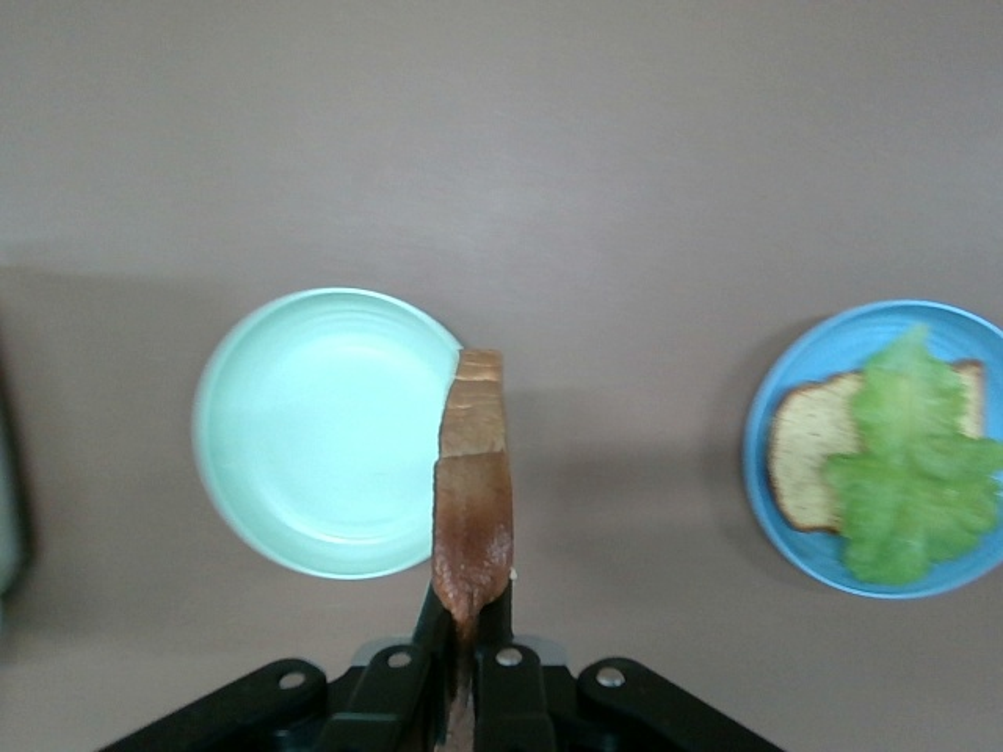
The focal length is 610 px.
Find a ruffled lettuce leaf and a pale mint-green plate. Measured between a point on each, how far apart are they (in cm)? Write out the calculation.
Ruffled lettuce leaf: pixel (917, 494), depth ≈ 39.0 cm
Pale mint-green plate: pixel (322, 395), depth ≈ 42.2 cm
Offset in the image plane ≈ 39.9 cm
Depth offset = 42.2 - 39.0 = 3.2 cm
Straight-line distance = √(offset in the image plane² + depth offset²) = √(39.9² + 3.2²) = 40.0 cm
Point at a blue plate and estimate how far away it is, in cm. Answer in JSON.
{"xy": [843, 340], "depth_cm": 39.8}
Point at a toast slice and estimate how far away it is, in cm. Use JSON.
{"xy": [812, 426], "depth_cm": 39.7}
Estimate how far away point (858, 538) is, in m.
0.395
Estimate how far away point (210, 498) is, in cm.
43.9
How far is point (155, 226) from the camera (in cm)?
42.1
